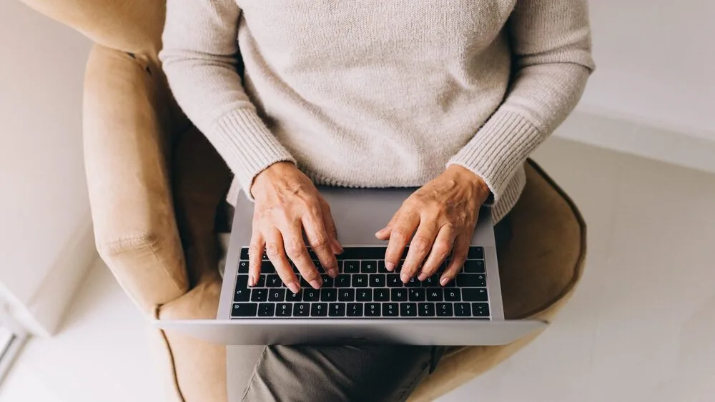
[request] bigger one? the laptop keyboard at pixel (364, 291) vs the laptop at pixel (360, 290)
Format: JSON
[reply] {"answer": "laptop"}
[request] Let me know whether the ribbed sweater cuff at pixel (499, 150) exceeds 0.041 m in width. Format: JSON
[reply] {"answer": true}
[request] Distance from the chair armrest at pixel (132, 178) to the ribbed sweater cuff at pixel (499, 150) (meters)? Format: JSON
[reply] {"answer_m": 0.366}
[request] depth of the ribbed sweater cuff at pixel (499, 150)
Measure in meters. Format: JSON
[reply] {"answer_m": 0.843}
